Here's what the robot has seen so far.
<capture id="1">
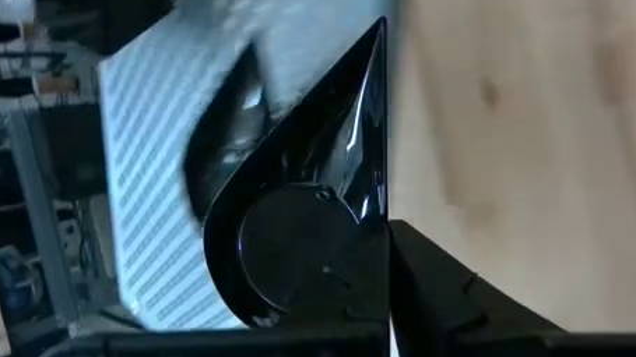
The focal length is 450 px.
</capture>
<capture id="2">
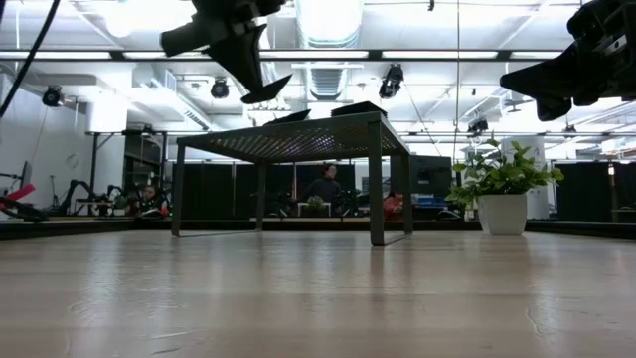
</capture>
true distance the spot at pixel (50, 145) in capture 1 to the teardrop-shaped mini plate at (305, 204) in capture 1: 2.738 m
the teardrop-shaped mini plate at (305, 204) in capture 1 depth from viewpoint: 0.130 m
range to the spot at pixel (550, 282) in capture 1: 0.283 m
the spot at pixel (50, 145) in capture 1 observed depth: 2.476 m
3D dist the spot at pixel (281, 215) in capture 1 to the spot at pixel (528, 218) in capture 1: 0.211 m
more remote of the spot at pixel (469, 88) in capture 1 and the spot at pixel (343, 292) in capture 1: the spot at pixel (469, 88) in capture 1
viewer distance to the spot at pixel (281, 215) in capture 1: 0.133 m
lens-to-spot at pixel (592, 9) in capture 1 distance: 0.235 m
